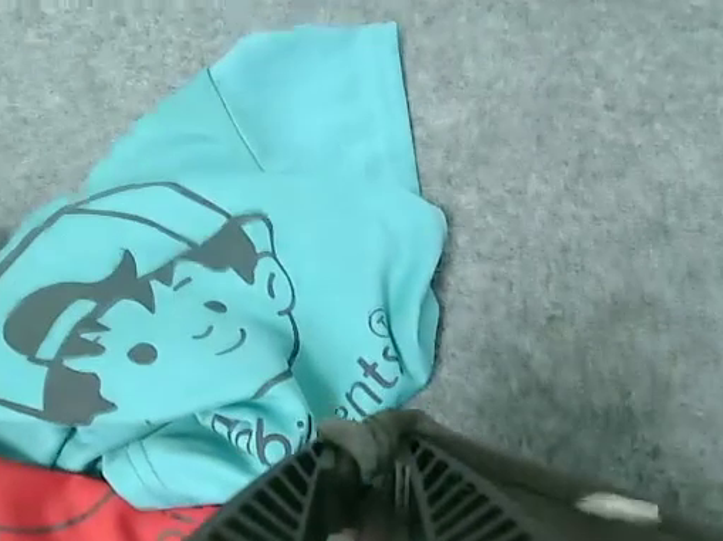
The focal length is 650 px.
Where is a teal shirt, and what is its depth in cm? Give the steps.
Position in the image: (196, 284)
Endpoints: (24, 455), (413, 151)
Size in the image = sqrt((413 - 24)**2 + (455 - 151)**2) = 494 px
True size ~ 19.9 cm
Distance from the camera = focal length * true size / size in the image = 650 * 19.9 / 494 = 26.2 cm
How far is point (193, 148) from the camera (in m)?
0.29
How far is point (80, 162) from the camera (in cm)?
30.3
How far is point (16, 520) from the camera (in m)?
0.22
